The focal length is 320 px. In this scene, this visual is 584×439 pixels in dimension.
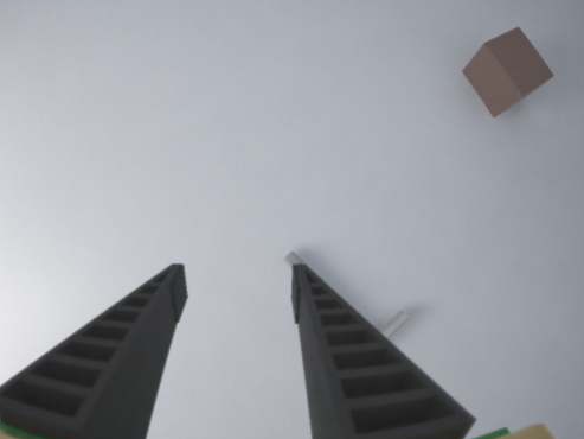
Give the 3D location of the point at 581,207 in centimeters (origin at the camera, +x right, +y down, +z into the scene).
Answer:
(22.3, -0.9, 18.0)

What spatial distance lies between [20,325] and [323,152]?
0.303 meters

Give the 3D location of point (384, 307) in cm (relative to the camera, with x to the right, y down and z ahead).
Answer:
(5.8, 5.4, 19.0)

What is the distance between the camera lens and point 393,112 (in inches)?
7.70

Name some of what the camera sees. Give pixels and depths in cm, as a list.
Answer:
- block [506, 70]: 15.2 cm

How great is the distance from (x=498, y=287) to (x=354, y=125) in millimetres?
144

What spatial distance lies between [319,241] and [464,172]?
0.348 feet

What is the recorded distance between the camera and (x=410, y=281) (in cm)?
18.9

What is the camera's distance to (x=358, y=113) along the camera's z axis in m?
0.198

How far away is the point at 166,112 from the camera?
8.21 inches

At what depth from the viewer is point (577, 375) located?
0.171 metres

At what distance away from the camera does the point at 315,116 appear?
0.200 meters

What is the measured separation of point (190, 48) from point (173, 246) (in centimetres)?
14.6

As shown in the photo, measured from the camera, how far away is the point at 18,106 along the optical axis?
0.739 feet

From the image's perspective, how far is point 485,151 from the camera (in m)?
0.189
